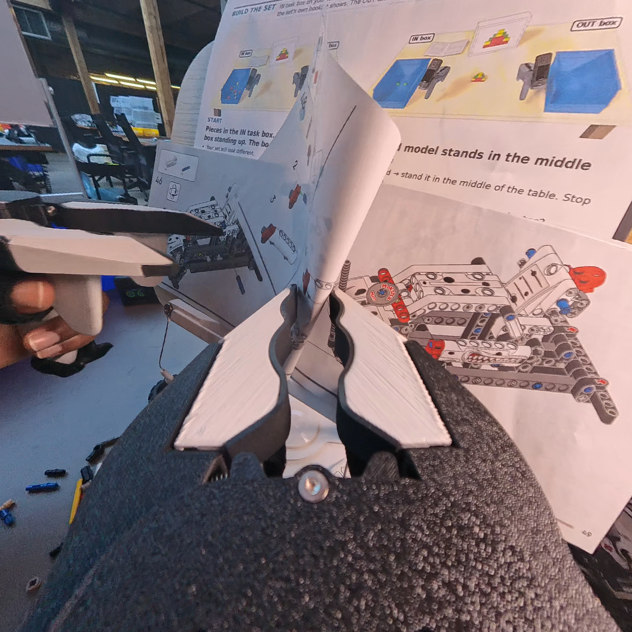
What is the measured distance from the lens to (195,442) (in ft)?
0.208

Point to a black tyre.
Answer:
[155, 389]

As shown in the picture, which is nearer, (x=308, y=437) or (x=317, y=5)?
(x=317, y=5)

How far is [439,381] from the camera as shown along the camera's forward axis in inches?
3.14

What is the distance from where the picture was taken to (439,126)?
0.451 ft

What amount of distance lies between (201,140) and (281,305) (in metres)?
0.196

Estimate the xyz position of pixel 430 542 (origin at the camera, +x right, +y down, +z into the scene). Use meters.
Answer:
(0.019, 0.038, 0.045)

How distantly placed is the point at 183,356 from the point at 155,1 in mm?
6116

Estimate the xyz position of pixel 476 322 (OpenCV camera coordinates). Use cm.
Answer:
(7.5, 0.3, 12.5)

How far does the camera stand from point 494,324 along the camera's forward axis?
0.402ft

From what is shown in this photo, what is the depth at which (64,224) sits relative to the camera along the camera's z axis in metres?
0.173

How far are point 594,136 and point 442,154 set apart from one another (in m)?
0.058

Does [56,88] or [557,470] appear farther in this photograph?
[56,88]

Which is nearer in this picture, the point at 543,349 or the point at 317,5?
the point at 543,349

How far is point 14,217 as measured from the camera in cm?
15.6

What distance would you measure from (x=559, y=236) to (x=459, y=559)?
13.2cm

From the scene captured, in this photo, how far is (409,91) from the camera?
0.144 metres

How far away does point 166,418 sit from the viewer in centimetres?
6.9

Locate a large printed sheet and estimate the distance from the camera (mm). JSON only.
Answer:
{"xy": [479, 154], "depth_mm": 130}
